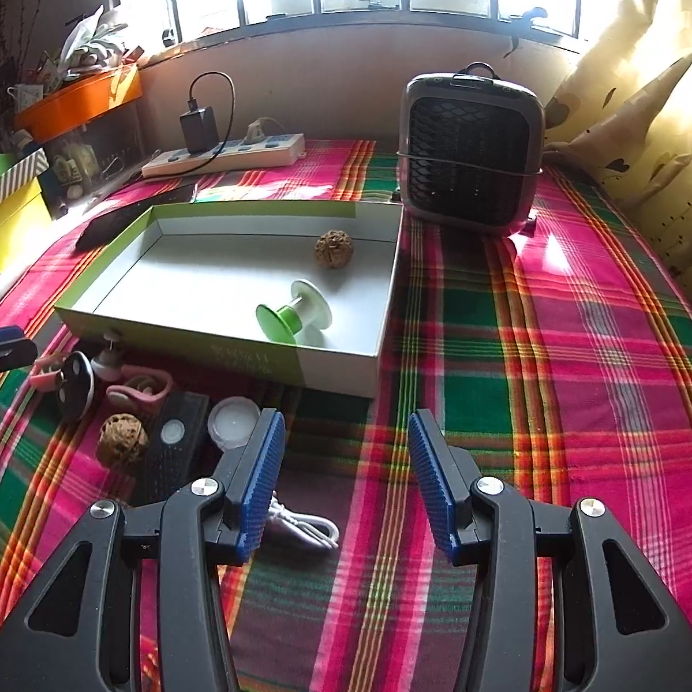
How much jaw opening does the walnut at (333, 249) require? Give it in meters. Roughly 0.028 meters.
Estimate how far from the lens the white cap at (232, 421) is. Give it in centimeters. Roughly 15.8 centimeters.
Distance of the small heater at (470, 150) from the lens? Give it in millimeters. 233 millimeters from the camera.
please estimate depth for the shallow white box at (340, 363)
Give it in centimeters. It's 16.5 centimeters away.
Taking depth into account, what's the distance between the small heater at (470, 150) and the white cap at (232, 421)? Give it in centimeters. About 24.5 centimeters apart.
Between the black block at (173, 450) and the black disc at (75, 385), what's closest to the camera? The closer one is the black block.
